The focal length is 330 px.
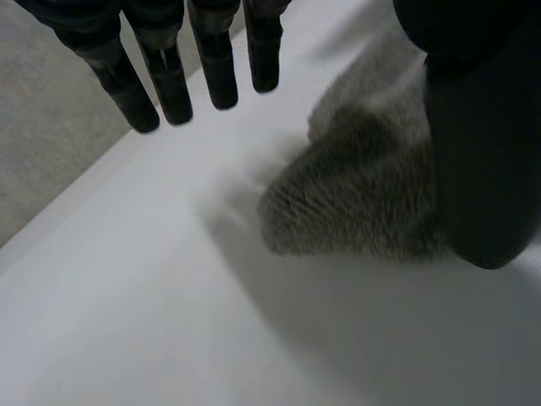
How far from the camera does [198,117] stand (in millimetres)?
389

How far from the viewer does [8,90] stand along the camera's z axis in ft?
1.593

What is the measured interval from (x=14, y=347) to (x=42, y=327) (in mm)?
34

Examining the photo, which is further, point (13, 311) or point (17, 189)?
point (17, 189)

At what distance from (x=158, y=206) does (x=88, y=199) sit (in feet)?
0.687

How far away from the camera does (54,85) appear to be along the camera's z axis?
1.661ft

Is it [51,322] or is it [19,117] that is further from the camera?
[19,117]

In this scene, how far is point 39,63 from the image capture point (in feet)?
1.603

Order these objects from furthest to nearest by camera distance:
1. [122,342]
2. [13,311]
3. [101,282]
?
[13,311] → [101,282] → [122,342]

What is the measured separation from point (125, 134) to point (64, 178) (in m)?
0.127

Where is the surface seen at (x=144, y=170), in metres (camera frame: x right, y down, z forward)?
(-0.141, -0.040, 0.370)

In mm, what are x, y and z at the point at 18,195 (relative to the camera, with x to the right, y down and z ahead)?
(-419, -16, 544)

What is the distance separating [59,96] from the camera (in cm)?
51.5

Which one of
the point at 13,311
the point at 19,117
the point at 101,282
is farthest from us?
the point at 19,117

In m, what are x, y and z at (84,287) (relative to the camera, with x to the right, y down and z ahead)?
(-0.149, 0.065, 0.263)

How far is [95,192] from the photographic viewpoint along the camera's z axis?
1.418 feet

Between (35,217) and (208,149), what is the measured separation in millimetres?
429

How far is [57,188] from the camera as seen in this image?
0.563 meters

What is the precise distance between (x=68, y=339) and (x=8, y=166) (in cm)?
43.4

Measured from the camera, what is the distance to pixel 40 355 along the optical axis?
236 millimetres

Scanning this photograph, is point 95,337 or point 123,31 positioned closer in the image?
point 95,337

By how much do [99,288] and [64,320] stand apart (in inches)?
1.40

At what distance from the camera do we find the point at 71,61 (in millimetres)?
504
